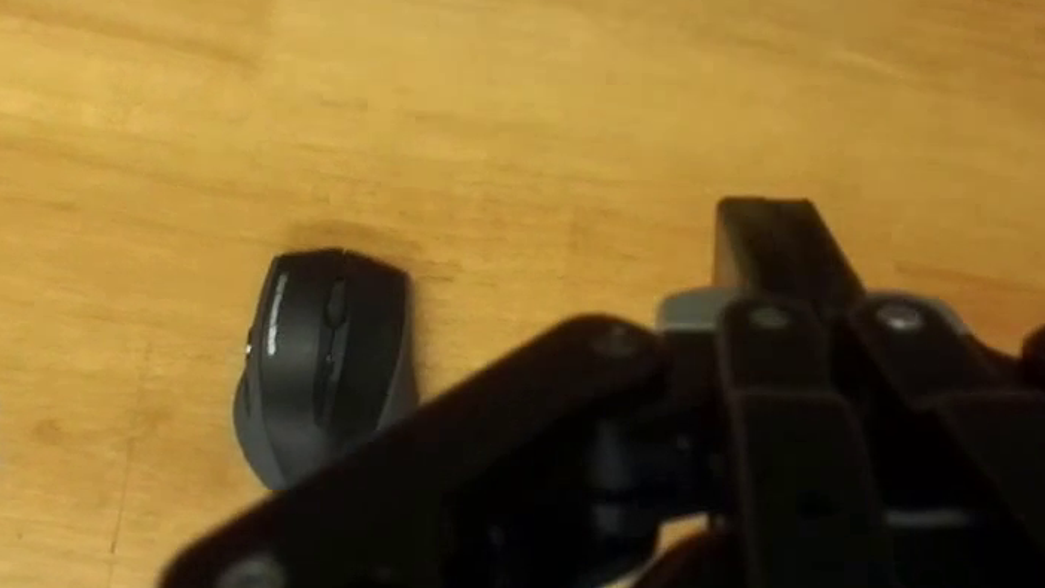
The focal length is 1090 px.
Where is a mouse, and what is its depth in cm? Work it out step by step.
Position in the image: (329, 387)
Edges: (243, 373), (412, 361)
Apparent span = √((412 - 243)² + (373 - 361)²) = 169 px
True span ≈ 6.2 cm
Distance from the camera = focal length · true span / apparent span = 1090 · 6.2 / 169 = 40.0 cm
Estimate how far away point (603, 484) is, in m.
0.122
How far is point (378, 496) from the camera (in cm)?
9.6
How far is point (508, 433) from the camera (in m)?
0.104
